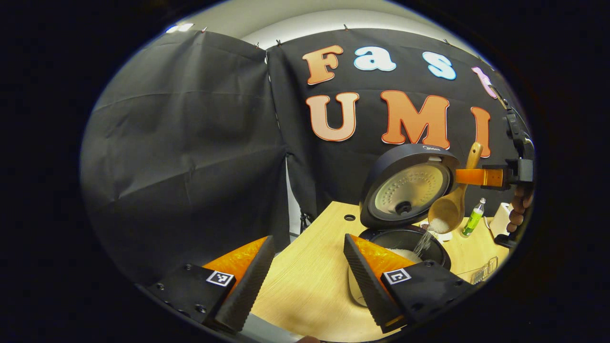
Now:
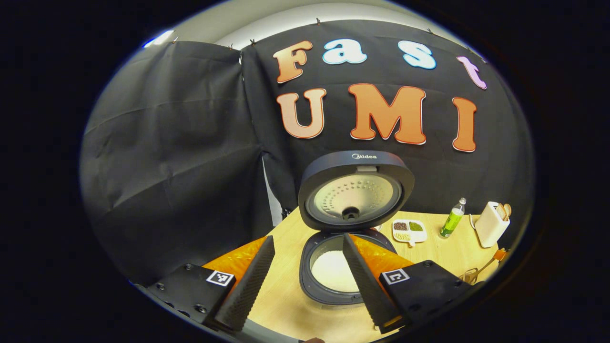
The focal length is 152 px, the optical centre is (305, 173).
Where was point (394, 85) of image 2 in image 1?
[421, 93]
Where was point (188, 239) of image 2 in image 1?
[203, 240]
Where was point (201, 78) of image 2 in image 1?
[230, 72]
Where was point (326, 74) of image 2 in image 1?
[358, 79]
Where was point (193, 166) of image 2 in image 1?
[217, 161]
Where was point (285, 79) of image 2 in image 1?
[315, 81]
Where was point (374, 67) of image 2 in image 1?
[403, 76]
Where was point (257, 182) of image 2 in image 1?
[279, 184]
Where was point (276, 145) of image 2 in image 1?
[300, 147]
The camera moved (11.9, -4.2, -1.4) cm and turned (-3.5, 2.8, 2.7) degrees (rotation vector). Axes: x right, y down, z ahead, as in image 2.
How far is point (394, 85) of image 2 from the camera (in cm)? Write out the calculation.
In image 1: (421, 93)
Lens distortion: too large to triangulate
Depth by eye ≈ 48.8 cm
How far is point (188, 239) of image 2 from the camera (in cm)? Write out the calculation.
In image 1: (203, 240)
Lens distortion: too large to triangulate
Depth by eye ≈ 56.1 cm
